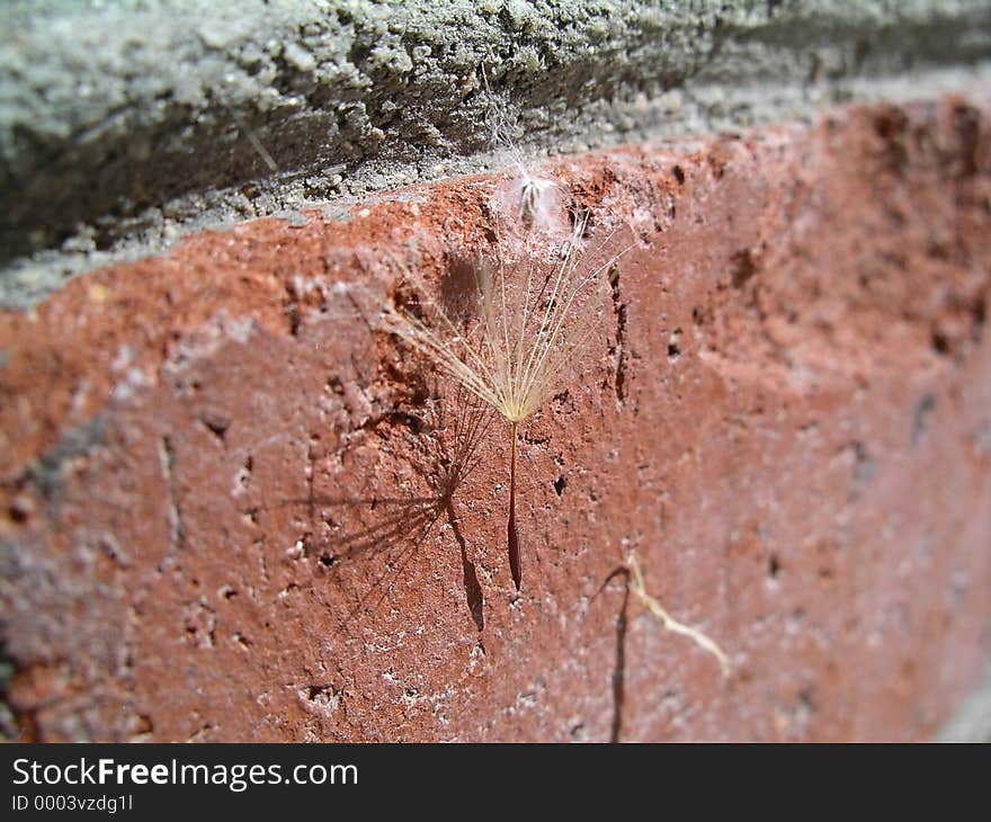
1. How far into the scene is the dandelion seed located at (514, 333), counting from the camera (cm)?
6.1cm
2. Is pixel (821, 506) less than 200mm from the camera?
yes
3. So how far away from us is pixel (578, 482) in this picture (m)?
0.066m
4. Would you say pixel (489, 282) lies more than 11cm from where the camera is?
no
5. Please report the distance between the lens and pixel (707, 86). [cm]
7.5cm
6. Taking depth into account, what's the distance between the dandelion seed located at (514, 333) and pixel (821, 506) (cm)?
3.2cm
